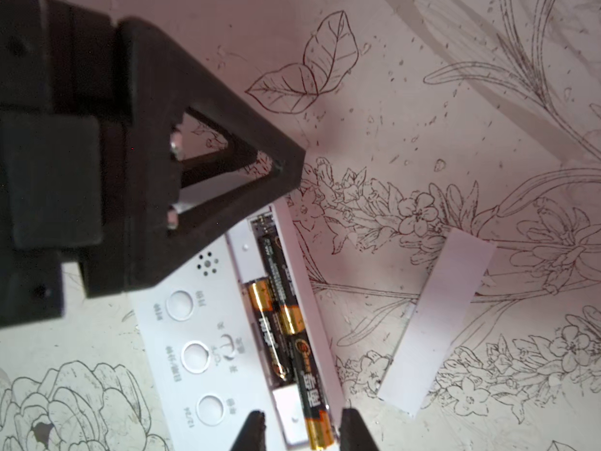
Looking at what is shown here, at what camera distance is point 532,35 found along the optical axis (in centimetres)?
17.2

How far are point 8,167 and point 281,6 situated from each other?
0.168 meters

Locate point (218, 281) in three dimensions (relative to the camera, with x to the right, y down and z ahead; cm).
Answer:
(-3.6, 2.3, 14.2)

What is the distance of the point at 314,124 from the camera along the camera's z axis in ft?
0.607

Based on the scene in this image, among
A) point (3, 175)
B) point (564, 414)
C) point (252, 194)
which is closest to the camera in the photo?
point (3, 175)

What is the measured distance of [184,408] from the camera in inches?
5.65

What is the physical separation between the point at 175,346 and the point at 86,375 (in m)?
0.103

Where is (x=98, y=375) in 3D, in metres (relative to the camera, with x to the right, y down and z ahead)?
(-0.126, 0.087, 0.200)

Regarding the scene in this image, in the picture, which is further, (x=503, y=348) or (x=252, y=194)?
(x=503, y=348)

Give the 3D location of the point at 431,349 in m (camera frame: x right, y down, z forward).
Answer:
(0.070, 0.062, 0.172)

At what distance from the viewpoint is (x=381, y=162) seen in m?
0.180

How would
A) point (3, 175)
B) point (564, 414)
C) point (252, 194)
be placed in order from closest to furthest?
1. point (3, 175)
2. point (252, 194)
3. point (564, 414)

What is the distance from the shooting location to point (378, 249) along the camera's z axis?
0.589ft

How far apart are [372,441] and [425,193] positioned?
0.423ft

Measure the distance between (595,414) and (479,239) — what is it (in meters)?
0.104

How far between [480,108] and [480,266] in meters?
0.077

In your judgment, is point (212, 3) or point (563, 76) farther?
point (212, 3)

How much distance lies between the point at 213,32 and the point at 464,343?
0.214 meters

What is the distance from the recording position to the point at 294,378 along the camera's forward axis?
0.140 metres

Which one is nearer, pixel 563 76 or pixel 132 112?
pixel 132 112

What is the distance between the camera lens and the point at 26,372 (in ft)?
0.676

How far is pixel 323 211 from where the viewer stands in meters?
0.184

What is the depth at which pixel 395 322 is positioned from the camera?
0.583ft
